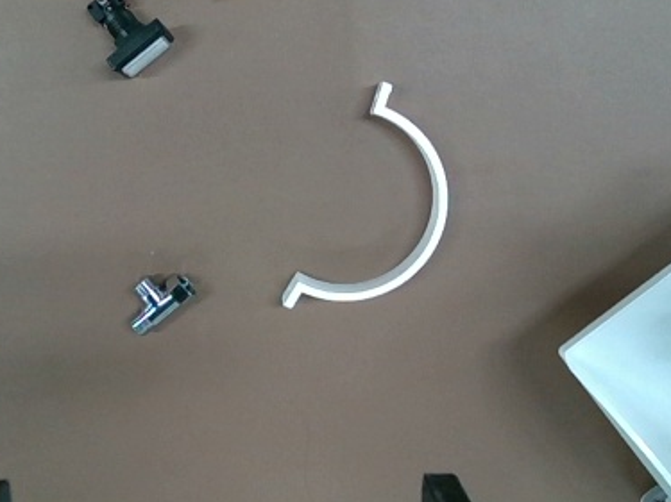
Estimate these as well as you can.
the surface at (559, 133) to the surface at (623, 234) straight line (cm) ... 10.2
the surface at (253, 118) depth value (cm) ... 55.0
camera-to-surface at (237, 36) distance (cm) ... 53.6
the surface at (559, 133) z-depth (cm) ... 57.6
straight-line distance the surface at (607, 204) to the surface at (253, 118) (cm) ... 29.9
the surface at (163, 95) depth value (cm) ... 53.9
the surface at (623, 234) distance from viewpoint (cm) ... 59.8
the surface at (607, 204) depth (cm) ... 59.2
